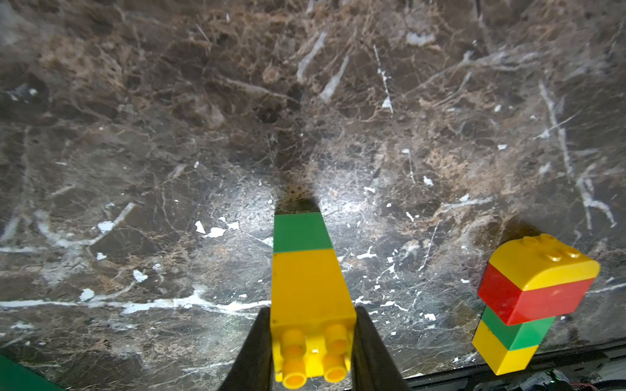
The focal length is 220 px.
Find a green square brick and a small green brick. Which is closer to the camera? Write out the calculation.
Green square brick: at (301, 234), depth ≈ 12.5 cm
Small green brick: at (522, 336), depth ≈ 19.3 cm
Depths: 12.5 < 19.3
Closer: green square brick
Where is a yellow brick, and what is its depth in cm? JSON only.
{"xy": [505, 361], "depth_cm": 20.9}
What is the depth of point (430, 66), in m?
0.121
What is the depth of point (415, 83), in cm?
12.3
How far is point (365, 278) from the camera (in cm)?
18.2
